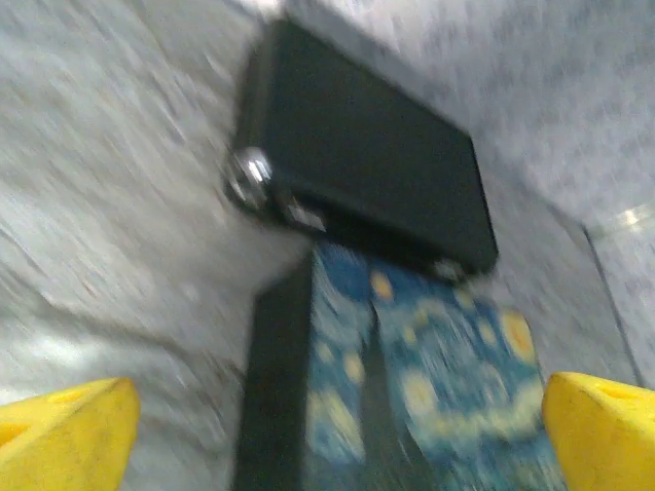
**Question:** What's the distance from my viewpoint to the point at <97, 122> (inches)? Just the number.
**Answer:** 11.8

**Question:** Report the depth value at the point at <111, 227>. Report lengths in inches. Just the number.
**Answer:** 10.8

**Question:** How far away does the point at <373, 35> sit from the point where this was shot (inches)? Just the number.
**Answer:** 19.8

